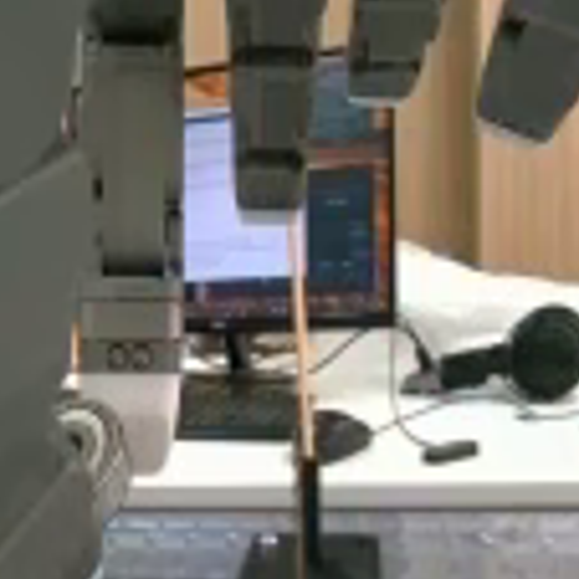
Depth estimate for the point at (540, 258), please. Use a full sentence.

The point at (540, 258) lies at roughly 95.6 inches from the camera.

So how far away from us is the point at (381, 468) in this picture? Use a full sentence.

The distance from the camera to the point at (381, 468) is 28.7 inches.

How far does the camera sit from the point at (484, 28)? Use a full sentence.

The depth of the point at (484, 28) is 95.8 inches.

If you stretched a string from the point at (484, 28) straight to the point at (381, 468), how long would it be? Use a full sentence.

The vector from the point at (484, 28) to the point at (381, 468) has a length of 77.1 inches.

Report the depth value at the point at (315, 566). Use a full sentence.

Looking through the camera, the point at (315, 566) is about 13.5 inches away.

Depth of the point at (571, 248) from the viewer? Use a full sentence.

The point at (571, 248) sits 95.5 inches from the camera.

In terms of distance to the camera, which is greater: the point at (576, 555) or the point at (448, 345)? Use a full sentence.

Of the point at (576, 555) and the point at (448, 345), the one farther from the camera is the point at (448, 345).

